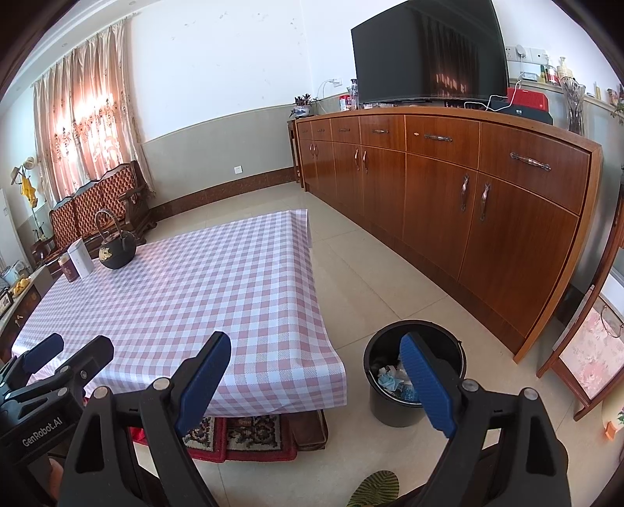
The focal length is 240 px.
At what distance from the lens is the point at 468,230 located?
2.407ft

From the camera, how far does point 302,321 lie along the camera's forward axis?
13.34 inches

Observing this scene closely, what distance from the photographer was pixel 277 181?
2.788m

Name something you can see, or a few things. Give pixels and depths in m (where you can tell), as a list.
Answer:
- dark television [429, 51]
- bin [390, 407]
- long wooden sideboard [468, 195]: 0.683 m
- patterned rug [242, 433]: 0.492 m

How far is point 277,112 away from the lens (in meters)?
2.321

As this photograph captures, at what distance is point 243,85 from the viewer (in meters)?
2.032

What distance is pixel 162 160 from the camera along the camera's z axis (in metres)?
2.154

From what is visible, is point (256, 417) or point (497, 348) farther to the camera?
point (497, 348)

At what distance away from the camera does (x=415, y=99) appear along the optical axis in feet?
3.228

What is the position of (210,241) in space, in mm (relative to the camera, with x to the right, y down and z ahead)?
(-281, -72, 604)

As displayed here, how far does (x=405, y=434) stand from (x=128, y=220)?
2532mm

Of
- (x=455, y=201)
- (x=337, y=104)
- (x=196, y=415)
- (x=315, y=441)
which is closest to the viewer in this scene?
(x=196, y=415)

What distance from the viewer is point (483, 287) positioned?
0.734m

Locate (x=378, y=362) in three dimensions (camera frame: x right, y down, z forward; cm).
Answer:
(17.6, 25.8, 61.1)

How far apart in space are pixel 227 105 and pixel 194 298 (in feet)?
8.676

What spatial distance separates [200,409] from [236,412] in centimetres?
30.1

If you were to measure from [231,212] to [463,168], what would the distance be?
6.733 ft

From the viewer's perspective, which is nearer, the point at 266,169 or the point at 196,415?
the point at 196,415
